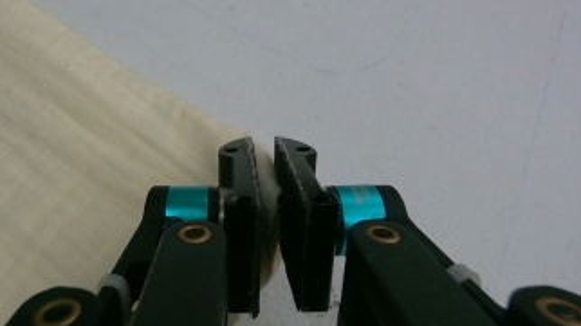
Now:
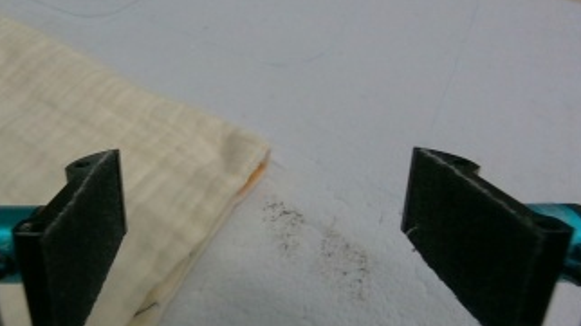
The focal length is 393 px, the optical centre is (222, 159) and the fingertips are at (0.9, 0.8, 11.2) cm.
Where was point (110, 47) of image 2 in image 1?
[105, 20]
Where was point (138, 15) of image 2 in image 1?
out of view
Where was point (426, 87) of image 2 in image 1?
[511, 122]
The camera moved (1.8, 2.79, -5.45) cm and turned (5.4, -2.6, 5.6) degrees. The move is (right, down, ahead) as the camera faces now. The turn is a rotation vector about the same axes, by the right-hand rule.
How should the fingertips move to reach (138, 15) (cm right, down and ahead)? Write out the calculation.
Same point in image 1: out of view, so can't triangulate
Depth ≈ 26.3 cm
Right of the camera = (x - centre x) * depth / focal length = (138 - 222) * 26.3 / 393 = -5.6 cm
Down from the camera = (y - centre y) * depth / focal length = (15 - 159) * 26.3 / 393 = -9.6 cm
From the fingertips = (right, down, depth) - fingertips = (-5.6, -9.6, 26.3) - (0.9, 0.8, 11.2) = (-6.5, -10.4, 15.1) cm
If I closed now, would that point be between the fingertips? no
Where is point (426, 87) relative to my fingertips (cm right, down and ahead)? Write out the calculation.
Same point in image 1: (511, 122)
Lens distortion: small
With the camera's turn undone = (511, 122) rotated by (-5.4, 2.6, -5.6) degrees = (534, 129)
Shift in x = 534 - 426 = 108 px
Pixels from centre = 534 - 222 = 312 px
Depth = (focal length * move right - pixels from centre * move ahead) / shift = (393 * 1.8 - 312 * (-5.45)) / 108 = (707.4 - (-1700.4)) / 108 = 2407.8 / 108 = 22.3 cm
Right of the camera = (x - centre x) * depth / focal length = (426 - 222) * 22.3 / 393 = 11.6 cm
Down from the camera = (y - centre y) * depth / focal length = (87 - 159) * 22.3 / 393 = -4.1 cm
From the fingertips = (right, down, depth) - fingertips = (11.6, -4.1, 22.3) - (0.9, 0.8, 11.2) = (10.7, -4.9, 11.1) cm
If I closed now, would that point be between the fingertips? no
